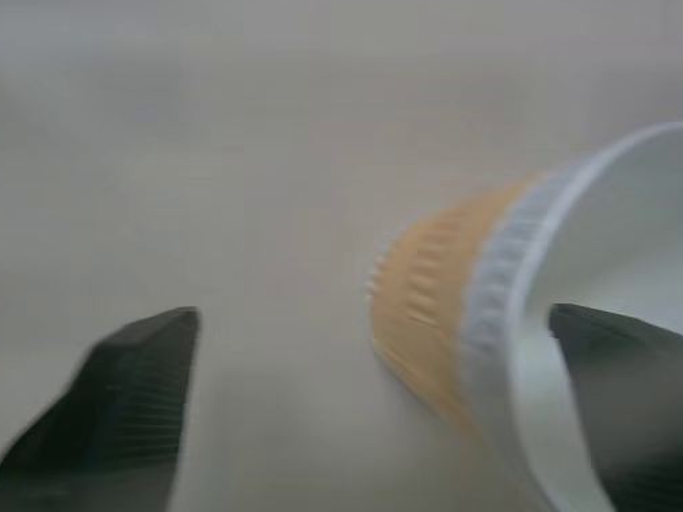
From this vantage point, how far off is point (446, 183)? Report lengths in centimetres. Roughly 17.0 centimetres.
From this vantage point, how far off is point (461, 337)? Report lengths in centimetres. Roughly 9.7 centimetres.
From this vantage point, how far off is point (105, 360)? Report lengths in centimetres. Roughly 7.1 centimetres.
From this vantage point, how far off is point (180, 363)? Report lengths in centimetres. Roughly 9.0 centimetres.
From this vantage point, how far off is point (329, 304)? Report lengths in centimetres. Roughly 15.8 centimetres.
